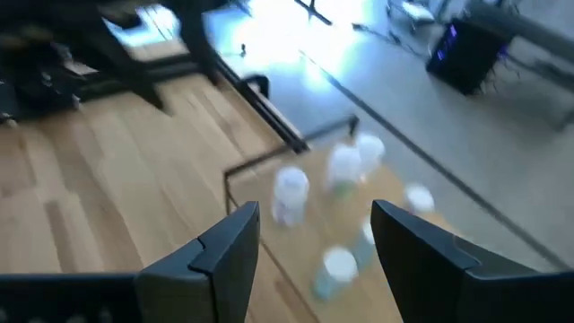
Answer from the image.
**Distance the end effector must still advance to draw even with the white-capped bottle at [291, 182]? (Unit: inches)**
About 6.3 inches along the axis.

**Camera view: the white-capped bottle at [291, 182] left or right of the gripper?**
Easy: left.

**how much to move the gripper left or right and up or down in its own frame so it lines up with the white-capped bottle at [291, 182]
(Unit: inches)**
The gripper should go 0.5 inches to the left and 2.5 inches down.

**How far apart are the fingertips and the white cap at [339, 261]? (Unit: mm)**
Close to 138 millimeters.

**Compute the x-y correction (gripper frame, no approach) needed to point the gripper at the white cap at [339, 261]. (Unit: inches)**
The in-plane displacement from the gripper axis to the white cap at [339, 261] amounts to 1.0 inches to the right and 3.9 inches down.

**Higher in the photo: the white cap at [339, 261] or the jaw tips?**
The jaw tips are higher in the photo.

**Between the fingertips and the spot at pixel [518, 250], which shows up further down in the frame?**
The spot at pixel [518, 250] is further down in the frame.

